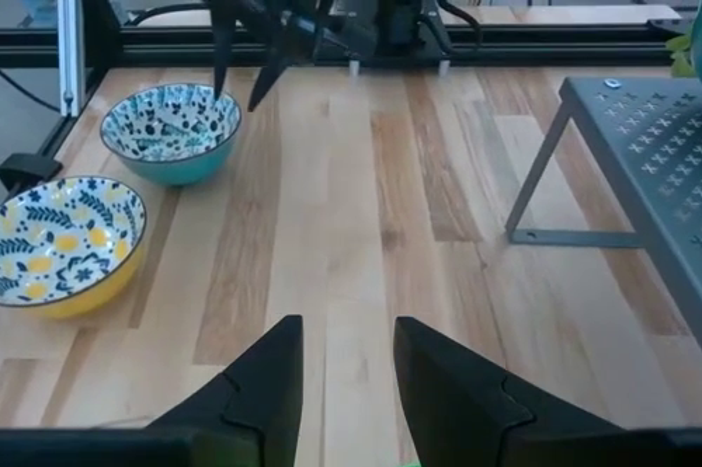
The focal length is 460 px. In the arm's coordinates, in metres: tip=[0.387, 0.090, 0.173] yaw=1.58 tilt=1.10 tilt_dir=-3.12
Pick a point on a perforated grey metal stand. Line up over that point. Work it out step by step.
Perforated grey metal stand: pixel (667, 154)
Going straight down, the gripper lands: below the picture
Error right in the picture ≈ 0.169 m
Error up in the picture ≈ 0.129 m
Picture right, in the arm's axes = (cos(yaw), sin(yaw)) = (cos(1.58), sin(1.58)) = (-0.009, 1.000)
Picture up, in the arm's axes = (-sin(yaw), cos(yaw)) = (-1.000, -0.009)
Move = error right * picture right + error up * picture up = 0.169 * (-0.009, 1.000) + 0.129 * (-1.000, -0.009) = (-0.131, 0.168) m
Goal = tip + move = (0.387, 0.090) + (-0.131, 0.168) = (0.256, 0.258) m
Distance to move = sqrt((-0.131)^2 + 0.168^2) = 0.213 m
Lined up before the move (within 0.02 m)? 0.213 >= 0.02, so no
